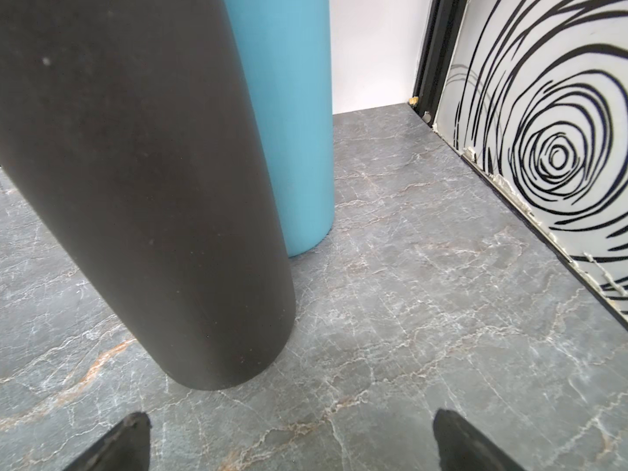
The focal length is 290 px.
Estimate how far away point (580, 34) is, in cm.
23.6
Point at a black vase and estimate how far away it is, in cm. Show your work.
Position in the image: (136, 202)
Endpoints: (36, 213), (239, 57)
Apparent span = √((239 − 36)² + (213 − 57)²) = 256 px
Actual span ≈ 8.3 cm
Distance from the camera = focal length × actual span / apparent span = 290 × 8.3 / 256 = 9.4 cm
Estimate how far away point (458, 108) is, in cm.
39.6
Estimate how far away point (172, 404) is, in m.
0.178
